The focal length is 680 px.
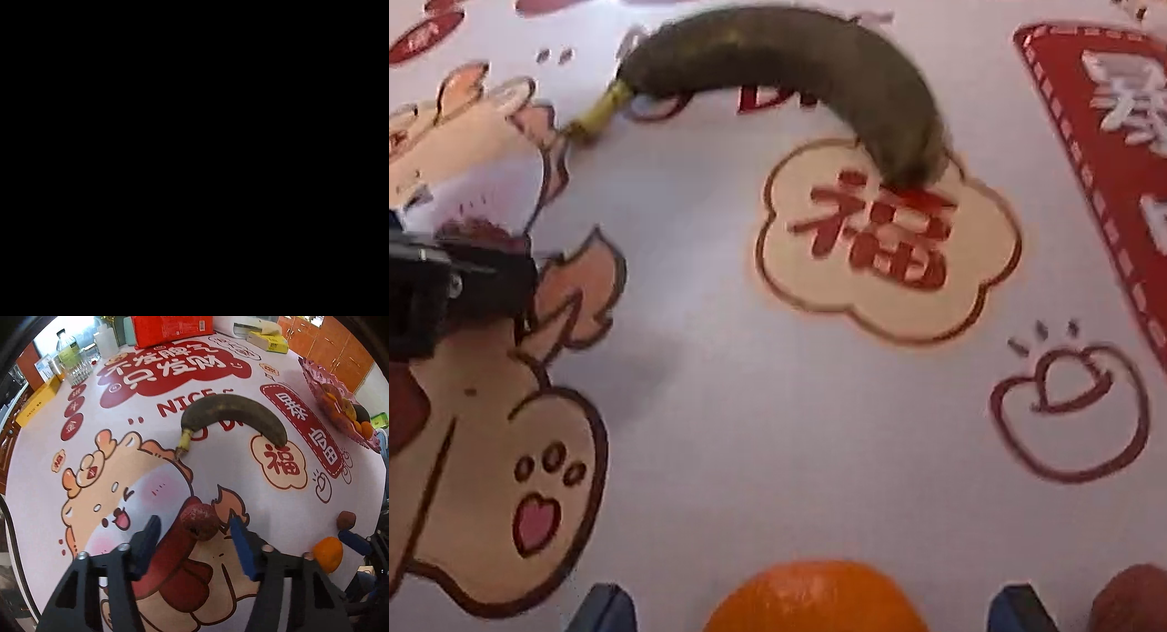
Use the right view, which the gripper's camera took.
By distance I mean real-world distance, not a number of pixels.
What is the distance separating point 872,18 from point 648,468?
0.227 meters

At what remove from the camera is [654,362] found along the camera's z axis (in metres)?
0.185

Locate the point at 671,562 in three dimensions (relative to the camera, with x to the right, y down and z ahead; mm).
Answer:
(-25, 57, 150)

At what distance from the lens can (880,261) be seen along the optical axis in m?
0.198

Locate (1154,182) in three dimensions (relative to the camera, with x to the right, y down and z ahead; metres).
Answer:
(0.130, -0.051, 0.210)

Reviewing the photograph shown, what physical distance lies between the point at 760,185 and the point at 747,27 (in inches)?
2.69

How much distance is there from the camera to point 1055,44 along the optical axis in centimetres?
26.7

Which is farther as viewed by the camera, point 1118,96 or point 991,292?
point 1118,96

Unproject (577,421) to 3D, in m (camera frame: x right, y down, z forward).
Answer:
(-0.054, 0.027, 0.176)

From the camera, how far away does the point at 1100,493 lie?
0.147m

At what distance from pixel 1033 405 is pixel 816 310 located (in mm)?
65

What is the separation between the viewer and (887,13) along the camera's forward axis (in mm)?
290

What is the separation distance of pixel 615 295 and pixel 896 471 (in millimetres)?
99

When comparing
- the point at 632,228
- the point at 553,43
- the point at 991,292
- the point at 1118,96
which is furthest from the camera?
the point at 553,43

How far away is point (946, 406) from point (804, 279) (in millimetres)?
56

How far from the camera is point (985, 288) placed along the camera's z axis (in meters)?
0.188

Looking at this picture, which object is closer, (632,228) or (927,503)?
(927,503)

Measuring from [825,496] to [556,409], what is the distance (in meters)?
0.078

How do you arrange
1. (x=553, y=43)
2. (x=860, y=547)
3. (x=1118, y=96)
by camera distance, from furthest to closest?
(x=553, y=43), (x=1118, y=96), (x=860, y=547)

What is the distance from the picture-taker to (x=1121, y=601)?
0.373ft

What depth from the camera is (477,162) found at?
0.258 meters

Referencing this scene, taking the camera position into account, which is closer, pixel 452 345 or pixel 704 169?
pixel 452 345

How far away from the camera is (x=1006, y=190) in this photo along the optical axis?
21.2 cm
